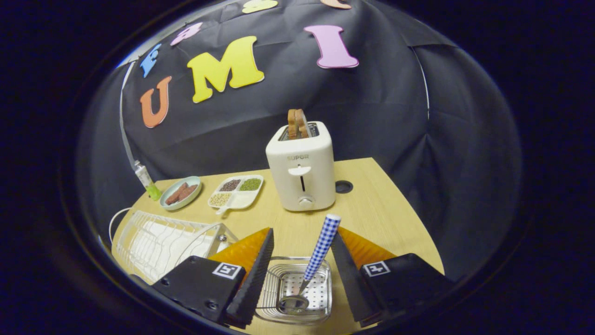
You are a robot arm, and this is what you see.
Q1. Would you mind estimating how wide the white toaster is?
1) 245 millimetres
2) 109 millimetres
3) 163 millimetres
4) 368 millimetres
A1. 2

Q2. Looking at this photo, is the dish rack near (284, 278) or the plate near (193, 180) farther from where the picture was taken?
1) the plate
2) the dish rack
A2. 1

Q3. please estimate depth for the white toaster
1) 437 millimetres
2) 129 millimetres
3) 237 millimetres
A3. 3

